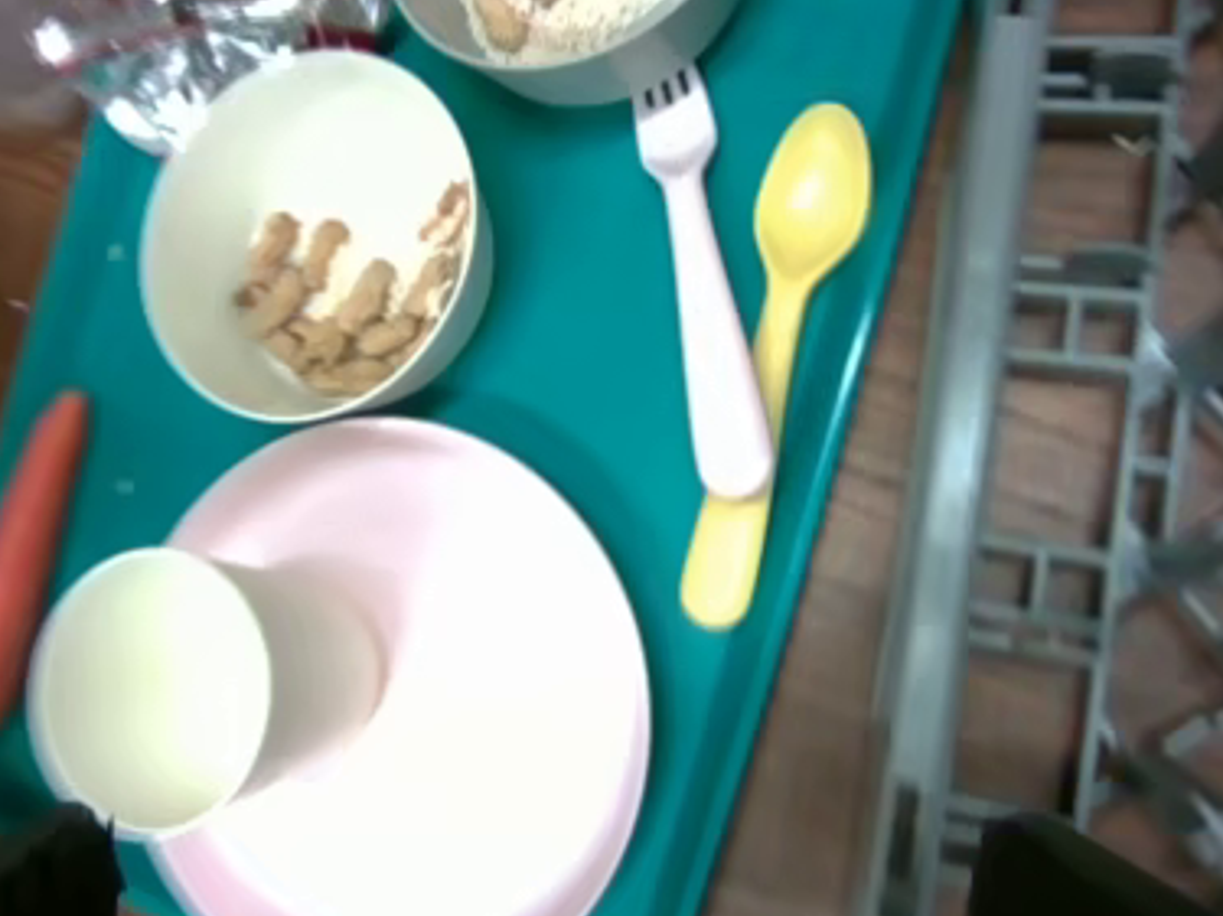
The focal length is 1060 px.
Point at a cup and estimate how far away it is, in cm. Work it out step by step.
Location: (207, 663)
Opposite edges: (36, 751), (338, 597)
Size in the image = sqrt((338 - 36)^2 + (751 - 597)^2) = 339 px
Actual size: about 9.7 cm
Depth = focal length * actual size / size in the image = 1060 * 9.7 / 339 = 30.3 cm
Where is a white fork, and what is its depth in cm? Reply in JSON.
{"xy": [676, 125], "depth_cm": 33.7}
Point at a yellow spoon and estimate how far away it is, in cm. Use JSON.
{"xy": [816, 184], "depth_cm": 31.8}
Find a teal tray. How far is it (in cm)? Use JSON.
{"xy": [562, 386], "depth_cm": 34.9}
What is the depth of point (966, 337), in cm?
21.6
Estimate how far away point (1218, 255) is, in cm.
28.2
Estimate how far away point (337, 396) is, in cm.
36.5
